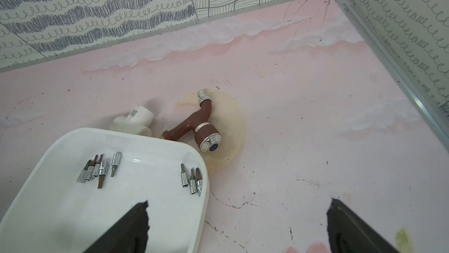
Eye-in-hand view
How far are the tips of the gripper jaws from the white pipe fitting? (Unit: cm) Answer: 27.6 cm
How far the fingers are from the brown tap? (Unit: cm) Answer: 20.8 cm
